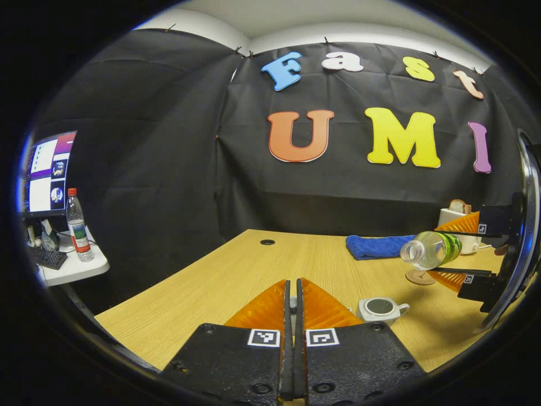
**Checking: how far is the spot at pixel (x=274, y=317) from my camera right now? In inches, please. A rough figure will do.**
~3 in

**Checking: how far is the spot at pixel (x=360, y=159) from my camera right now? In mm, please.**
~653 mm

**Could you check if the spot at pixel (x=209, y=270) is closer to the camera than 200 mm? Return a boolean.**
false

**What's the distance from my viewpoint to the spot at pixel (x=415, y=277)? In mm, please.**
~291 mm

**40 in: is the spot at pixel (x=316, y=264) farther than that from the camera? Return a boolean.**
false

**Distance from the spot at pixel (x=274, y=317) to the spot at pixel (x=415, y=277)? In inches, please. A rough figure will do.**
~16 in

